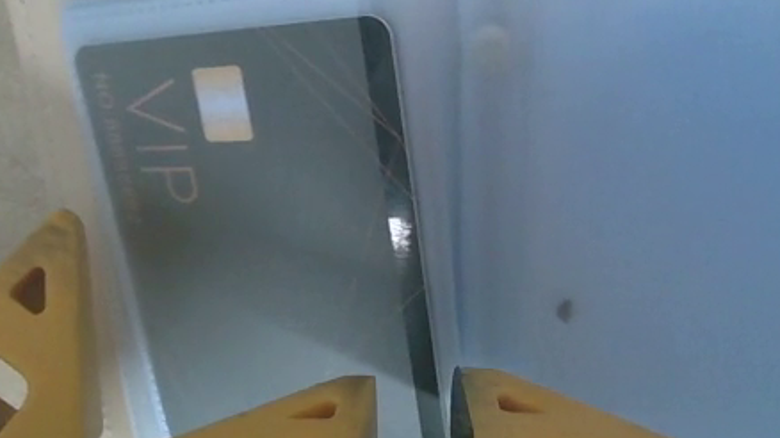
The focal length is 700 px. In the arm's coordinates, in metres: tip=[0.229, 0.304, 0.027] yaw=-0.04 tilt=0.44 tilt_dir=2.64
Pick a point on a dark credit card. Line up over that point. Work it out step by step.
Dark credit card: pixel (259, 244)
Where the gripper would land: (447, 362)
Error right in the picture ~ -0.030 m
Error up in the picture ~ 0.016 m
Picture right, in the arm's axes = (cos(yaw), sin(yaw)) = (cos(-0.04), sin(-0.04)) = (0.999, -0.040)
Picture up, in the arm's axes = (-sin(yaw), cos(yaw)) = (0.040, 0.999)
Move = error right * picture right + error up * picture up = -0.030 * (0.999, -0.040) + 0.016 * (0.040, 0.999) = (-0.029, 0.017) m
Target = tip + move = (0.229, 0.304) + (-0.029, 0.017) = (0.200, 0.321) m
Length of the move = sqrt((-0.029)**2 + 0.017**2) = 0.034 m
Lined up before moving (within 0.02 m)? 0.034 >= 0.02, so no
